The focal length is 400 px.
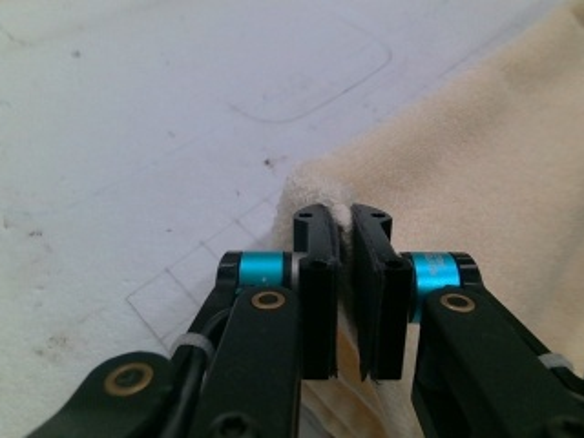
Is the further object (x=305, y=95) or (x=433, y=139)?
(x=305, y=95)

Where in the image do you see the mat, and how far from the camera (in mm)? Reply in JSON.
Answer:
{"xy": [95, 117], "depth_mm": 225}

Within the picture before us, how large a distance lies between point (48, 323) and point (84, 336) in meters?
0.015

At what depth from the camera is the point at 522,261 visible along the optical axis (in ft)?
0.570

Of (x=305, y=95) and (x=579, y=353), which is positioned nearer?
(x=579, y=353)

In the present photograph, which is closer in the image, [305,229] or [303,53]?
[305,229]

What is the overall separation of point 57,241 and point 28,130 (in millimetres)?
79

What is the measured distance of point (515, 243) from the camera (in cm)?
17.7

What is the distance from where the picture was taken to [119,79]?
0.814 feet

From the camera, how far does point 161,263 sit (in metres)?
0.173

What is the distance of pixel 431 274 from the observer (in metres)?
0.081

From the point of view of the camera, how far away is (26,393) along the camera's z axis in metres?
0.137

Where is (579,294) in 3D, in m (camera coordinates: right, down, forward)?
(0.137, 0.036, 0.185)

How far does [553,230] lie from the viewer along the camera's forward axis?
18.5cm

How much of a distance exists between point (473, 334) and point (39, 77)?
0.902 ft

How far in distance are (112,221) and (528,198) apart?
0.198m

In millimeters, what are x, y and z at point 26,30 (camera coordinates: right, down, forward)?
(-180, -128, 270)

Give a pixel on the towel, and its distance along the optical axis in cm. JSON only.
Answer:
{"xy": [531, 172], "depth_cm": 19.7}

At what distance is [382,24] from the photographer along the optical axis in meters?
0.330
